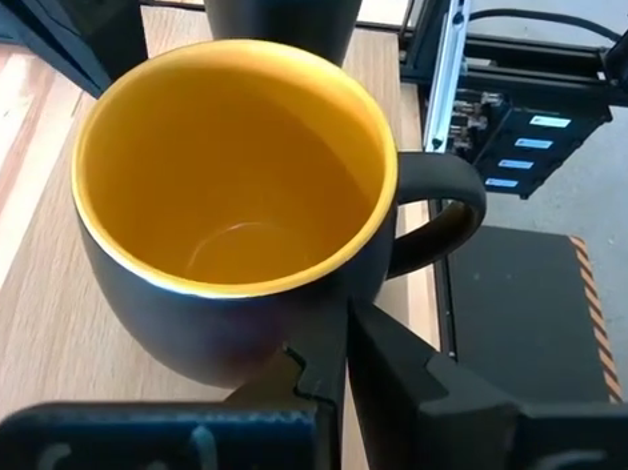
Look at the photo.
### What is the depth value of the point at (460, 129) (centimeters)? Digits only.
59.1

### Identify whichever of the point at (220, 89) and the point at (619, 141) lies farther from the camera.
point at (619, 141)

### Range to the point at (322, 220) (centimeters)? Digits only.
16.8

### What is the distance between the point at (290, 216) and the point at (4, 209), measured point to point (centimeters)? Digits only.
33.5

### Between the point at (44, 36) and the point at (619, 141), how far is it (centimeters)? Digits only.
209.1

### Estimate the distance between the camera and the point at (4, 209). Report lengths in centimeters. Digits only.
37.7

### Depth order question: does the point at (290, 216) come after the point at (44, 36) going away from the camera? Write 1 for yes and 0 for no.
1

